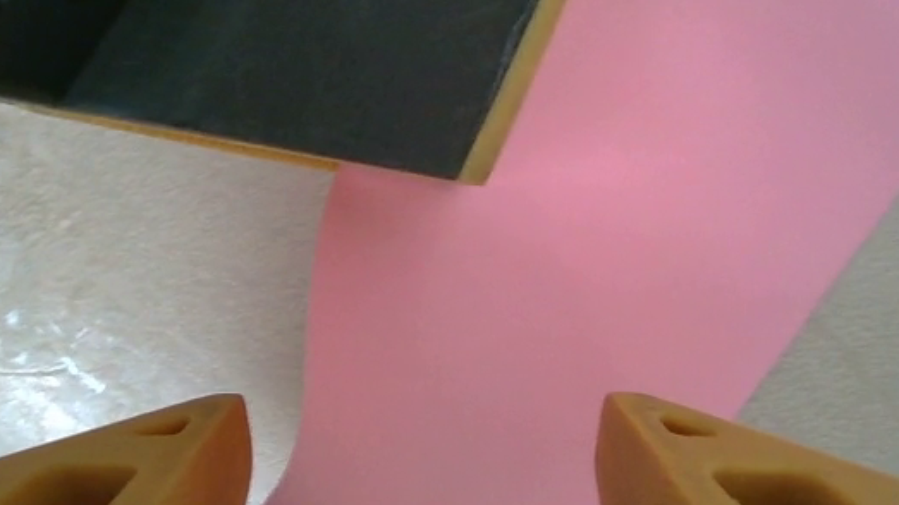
Query: left or right of the gripper, the pink paper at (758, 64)?
A. right
B. left
Result: A
Query: At what distance from the camera does the pink paper appear?
A. 12 in
B. 6 in
Result: B
